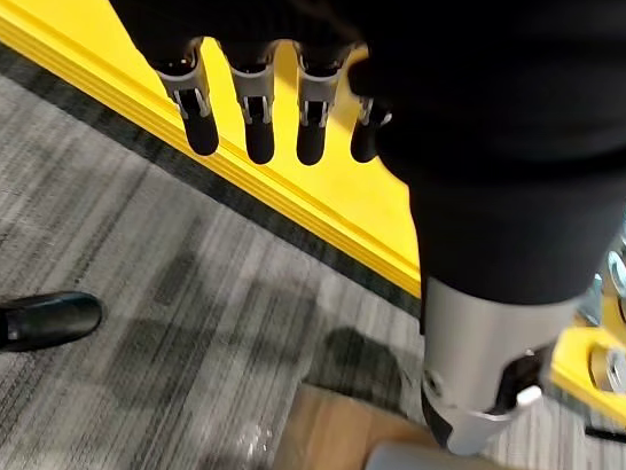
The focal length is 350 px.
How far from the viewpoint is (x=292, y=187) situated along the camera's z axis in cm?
33.4

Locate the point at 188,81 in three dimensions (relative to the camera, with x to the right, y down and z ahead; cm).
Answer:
(-4.4, -5.5, 12.4)

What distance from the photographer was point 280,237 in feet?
2.009

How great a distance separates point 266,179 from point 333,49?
9.05 inches

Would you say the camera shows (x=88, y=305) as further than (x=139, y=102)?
Yes

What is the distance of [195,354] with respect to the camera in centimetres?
50.9

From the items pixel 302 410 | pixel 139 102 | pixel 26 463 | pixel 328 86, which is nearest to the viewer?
pixel 328 86

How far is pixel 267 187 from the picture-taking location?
319mm

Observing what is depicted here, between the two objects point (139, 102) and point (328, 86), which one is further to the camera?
point (139, 102)

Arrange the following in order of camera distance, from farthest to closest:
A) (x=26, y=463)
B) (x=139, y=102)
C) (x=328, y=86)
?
(x=26, y=463)
(x=139, y=102)
(x=328, y=86)

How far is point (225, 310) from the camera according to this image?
54.0 centimetres

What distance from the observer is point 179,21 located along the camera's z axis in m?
0.078

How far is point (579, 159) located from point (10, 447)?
0.595 metres

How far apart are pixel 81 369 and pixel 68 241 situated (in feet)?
0.569

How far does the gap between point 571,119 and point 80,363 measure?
559 millimetres

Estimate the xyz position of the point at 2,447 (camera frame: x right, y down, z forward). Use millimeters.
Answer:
(-372, 255, 394)

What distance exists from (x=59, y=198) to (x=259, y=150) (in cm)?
44.0

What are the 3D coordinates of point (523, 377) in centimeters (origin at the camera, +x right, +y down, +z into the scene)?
(3.8, 2.6, 6.3)

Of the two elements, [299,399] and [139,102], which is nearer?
[139,102]

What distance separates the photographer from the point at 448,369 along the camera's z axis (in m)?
0.071

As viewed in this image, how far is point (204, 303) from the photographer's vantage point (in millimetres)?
528

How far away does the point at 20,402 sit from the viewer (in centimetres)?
41.0

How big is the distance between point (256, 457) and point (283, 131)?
47.8 cm
